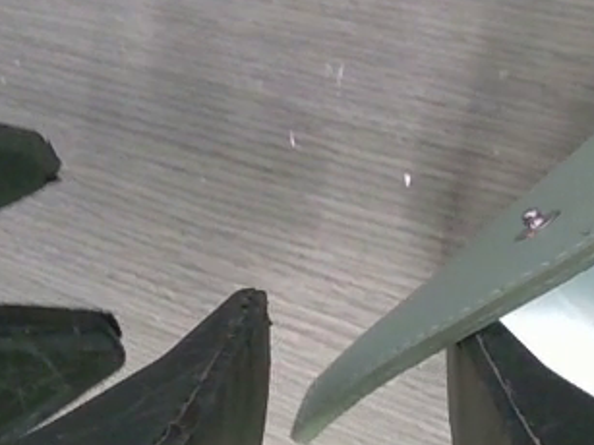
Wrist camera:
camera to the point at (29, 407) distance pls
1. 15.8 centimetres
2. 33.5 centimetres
1

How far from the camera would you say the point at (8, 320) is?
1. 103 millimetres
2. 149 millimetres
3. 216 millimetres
2

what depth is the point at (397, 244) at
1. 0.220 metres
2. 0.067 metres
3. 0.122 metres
1

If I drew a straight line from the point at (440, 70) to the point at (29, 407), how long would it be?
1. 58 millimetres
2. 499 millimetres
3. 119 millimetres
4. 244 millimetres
3

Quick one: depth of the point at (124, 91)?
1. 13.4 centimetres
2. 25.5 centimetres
2

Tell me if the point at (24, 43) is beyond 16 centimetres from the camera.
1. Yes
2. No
1

